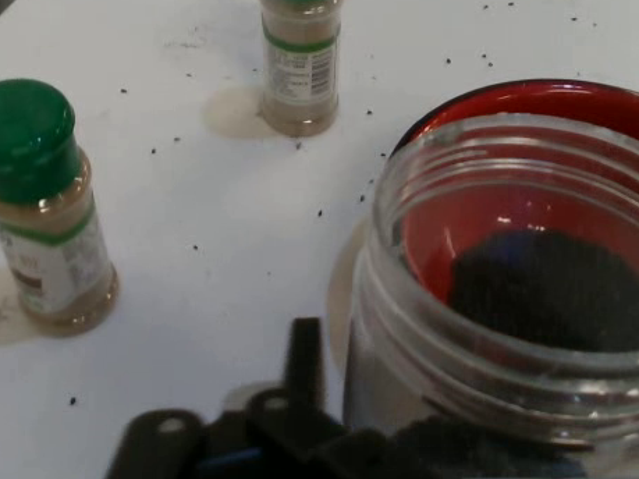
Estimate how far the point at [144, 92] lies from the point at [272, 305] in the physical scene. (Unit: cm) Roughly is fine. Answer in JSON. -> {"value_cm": 14}
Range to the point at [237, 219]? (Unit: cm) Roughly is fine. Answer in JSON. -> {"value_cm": 37}
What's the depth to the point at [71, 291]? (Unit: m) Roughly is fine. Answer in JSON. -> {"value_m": 0.32}
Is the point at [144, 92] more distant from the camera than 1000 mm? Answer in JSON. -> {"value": false}
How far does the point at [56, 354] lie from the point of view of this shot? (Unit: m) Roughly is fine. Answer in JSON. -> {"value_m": 0.33}
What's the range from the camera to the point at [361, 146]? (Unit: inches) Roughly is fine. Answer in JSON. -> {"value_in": 16}
